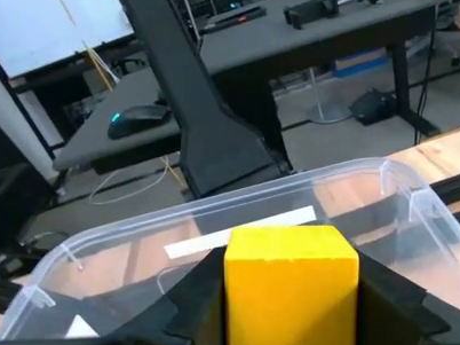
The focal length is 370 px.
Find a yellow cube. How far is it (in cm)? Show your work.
Position in the image: (290, 263)
Edge pixels: (227, 302), (356, 302)
Apparent size = 356 − 227 = 129 px
True size ≈ 2.9 cm
Distance = focal length × true size ÷ apparent size = 370 × 2.9 ÷ 129 = 8.3 cm
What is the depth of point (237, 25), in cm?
84.3
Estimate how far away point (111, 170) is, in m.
0.699
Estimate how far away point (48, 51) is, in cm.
252.1
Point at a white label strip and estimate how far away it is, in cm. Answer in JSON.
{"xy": [300, 216], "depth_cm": 25.2}
